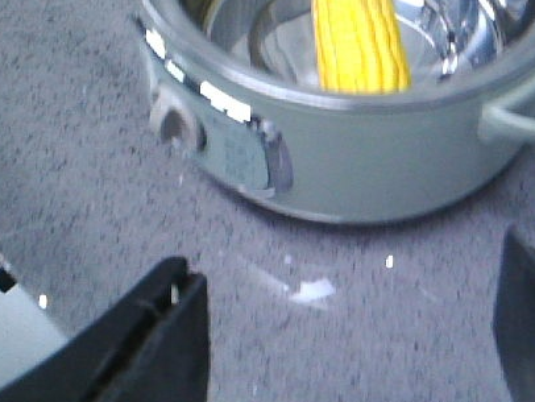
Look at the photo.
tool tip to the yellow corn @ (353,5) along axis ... 27 cm
